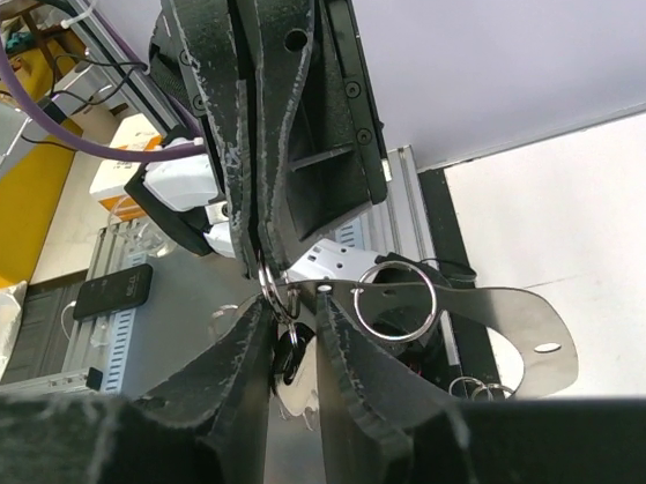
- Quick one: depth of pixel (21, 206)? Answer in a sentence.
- The camera is 220.5 cm from pixel (21, 206).
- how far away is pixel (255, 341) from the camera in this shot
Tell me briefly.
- Maybe 10.5 cm.
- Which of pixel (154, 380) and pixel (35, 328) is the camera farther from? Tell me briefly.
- Pixel (35, 328), I'd say.
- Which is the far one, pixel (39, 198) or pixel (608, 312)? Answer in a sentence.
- Pixel (39, 198) lies farther out.
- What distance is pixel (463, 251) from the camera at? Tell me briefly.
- Looks like 62.8 cm.
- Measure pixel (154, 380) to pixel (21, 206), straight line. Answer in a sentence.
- I'd say 194.3 cm.
